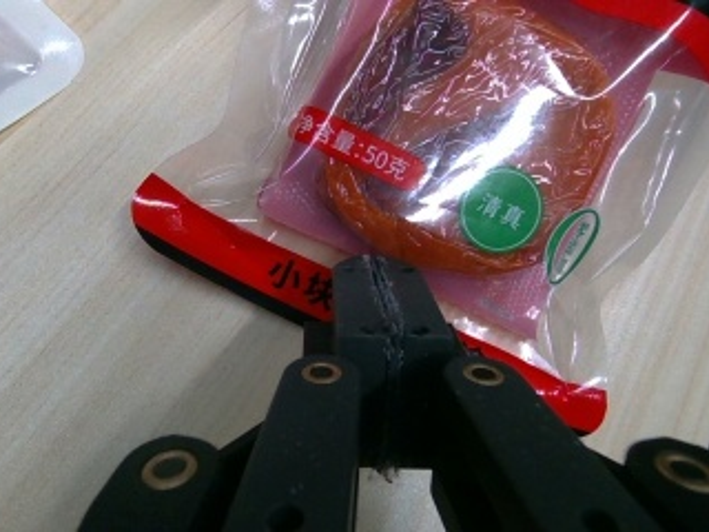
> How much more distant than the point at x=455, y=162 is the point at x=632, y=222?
Approximately 2.9 centimetres
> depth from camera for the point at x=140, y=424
Approximately 10.1 centimetres
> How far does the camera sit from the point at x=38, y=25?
Approximately 11.5 centimetres
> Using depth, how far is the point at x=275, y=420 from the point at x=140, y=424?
Approximately 5.7 centimetres
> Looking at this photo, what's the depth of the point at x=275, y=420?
Approximately 6.0 centimetres
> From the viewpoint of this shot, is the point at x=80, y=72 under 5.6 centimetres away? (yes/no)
No
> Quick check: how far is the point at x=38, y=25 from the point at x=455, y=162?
Approximately 10.8 centimetres
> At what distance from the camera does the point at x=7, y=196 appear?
Approximately 10.6 centimetres
